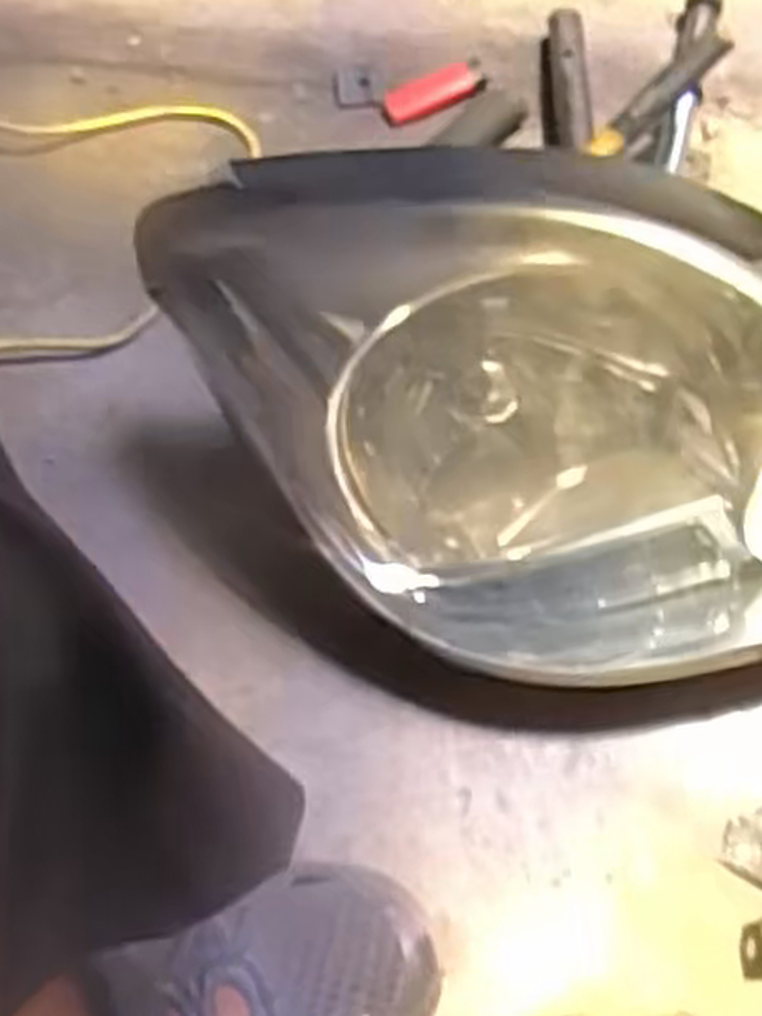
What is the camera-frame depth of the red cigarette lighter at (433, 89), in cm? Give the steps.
Opposite edges: (382, 115), (483, 72)
Actual span across the line of sight ≈ 8.0 cm
Span in the image = √((483 − 382)² + (115 − 72)²) = 110 px
Focal length ≈ 1220 px
Distance = focal length × actual span ÷ span in the image = 1220 × 8.0 ÷ 110 = 88.7 cm
